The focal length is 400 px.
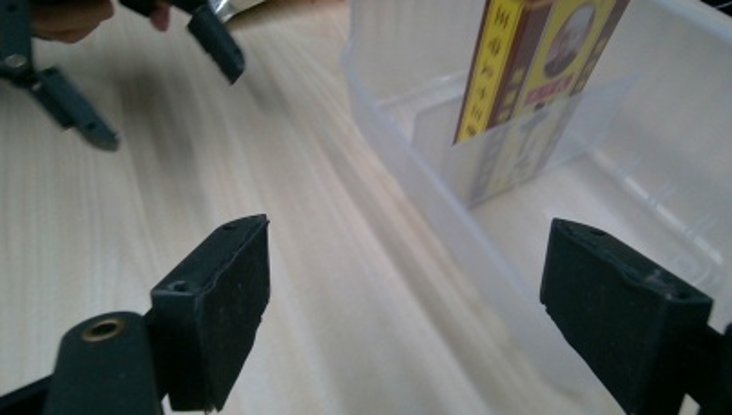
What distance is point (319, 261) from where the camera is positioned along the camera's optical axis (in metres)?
0.214

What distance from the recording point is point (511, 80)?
0.531ft

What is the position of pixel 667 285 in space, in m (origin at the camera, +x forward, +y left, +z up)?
(0.065, -0.051, -0.013)

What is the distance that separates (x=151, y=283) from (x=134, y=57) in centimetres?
21.6

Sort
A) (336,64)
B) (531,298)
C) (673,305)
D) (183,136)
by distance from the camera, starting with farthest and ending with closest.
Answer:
(336,64), (183,136), (531,298), (673,305)

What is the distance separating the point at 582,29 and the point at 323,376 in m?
0.186

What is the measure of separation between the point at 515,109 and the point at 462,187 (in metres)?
0.047

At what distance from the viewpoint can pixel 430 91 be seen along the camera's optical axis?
11.58 inches

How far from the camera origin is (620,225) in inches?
8.90

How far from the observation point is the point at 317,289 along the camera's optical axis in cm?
20.5

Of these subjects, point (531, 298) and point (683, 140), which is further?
point (683, 140)

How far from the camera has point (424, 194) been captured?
0.665 feet

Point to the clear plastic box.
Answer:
[419,187]

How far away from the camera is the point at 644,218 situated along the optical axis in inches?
9.01

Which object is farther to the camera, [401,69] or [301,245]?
[401,69]

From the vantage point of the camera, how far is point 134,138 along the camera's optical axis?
27.0 cm

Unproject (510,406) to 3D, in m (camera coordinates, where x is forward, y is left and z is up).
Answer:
(0.173, -0.064, -0.089)

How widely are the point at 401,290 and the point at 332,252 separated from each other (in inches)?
1.70
